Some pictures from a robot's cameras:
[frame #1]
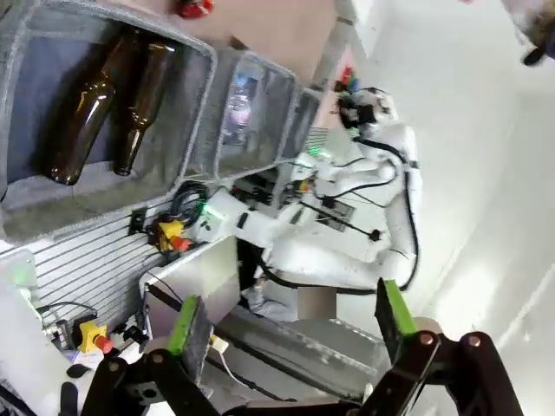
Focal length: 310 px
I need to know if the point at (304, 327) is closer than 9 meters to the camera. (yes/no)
Yes.
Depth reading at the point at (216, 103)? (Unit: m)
0.46 meters, roughly.
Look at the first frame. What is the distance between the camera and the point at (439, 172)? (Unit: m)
3.41 meters or so.
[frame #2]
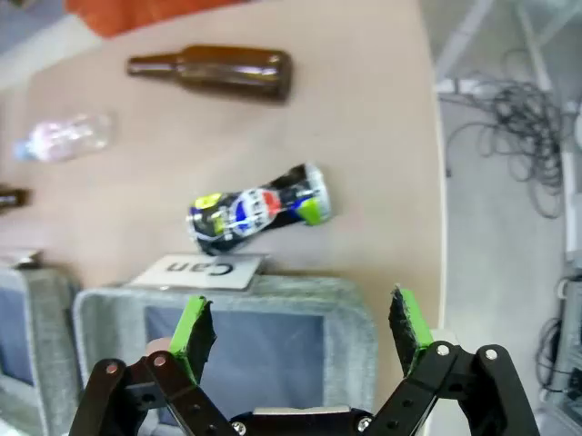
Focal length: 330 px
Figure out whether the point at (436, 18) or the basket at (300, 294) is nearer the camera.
It's the basket at (300, 294).
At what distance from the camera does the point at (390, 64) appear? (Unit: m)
About 0.33 meters.
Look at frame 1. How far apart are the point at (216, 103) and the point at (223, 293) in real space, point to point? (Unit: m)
About 1.01 meters apart.
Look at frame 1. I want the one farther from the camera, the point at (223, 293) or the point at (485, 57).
The point at (485, 57) is the farther one.
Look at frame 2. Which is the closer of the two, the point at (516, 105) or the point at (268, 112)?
The point at (268, 112), I think.
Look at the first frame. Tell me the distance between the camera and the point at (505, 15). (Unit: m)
Approximately 1.66 meters.
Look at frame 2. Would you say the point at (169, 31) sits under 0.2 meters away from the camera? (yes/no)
No.
